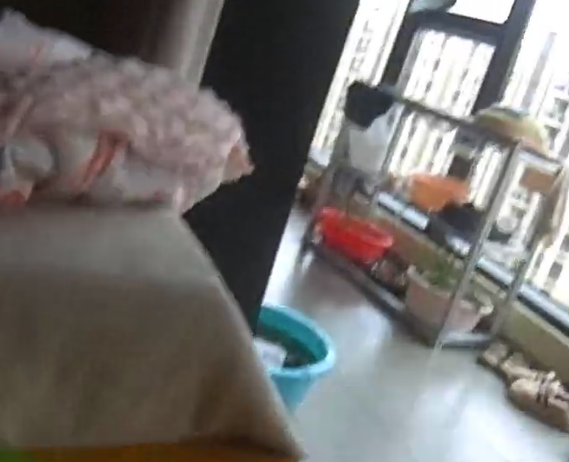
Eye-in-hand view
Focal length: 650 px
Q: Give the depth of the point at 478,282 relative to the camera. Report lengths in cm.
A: 237.9cm
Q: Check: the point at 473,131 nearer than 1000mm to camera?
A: no
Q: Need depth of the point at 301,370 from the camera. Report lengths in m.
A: 1.375m
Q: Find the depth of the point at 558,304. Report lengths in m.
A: 2.227m
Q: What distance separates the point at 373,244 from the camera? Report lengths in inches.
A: 103.0in
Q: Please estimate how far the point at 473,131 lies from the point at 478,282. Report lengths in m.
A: 0.582m
